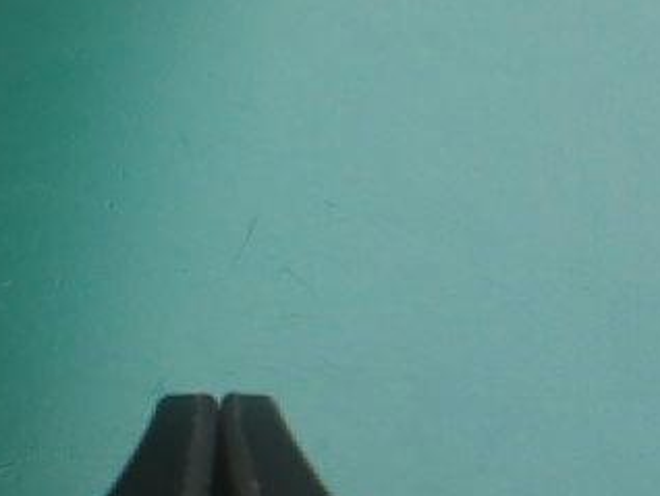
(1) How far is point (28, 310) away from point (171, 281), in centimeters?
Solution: roughly 6.4 cm
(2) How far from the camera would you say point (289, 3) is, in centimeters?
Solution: roughly 50.5 cm
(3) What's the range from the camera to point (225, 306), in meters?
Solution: roughly 0.448 m
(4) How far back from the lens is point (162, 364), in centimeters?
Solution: roughly 43.6 cm
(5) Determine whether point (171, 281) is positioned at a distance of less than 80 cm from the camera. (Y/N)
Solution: Y
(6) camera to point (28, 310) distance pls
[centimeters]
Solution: roughly 44.1 cm
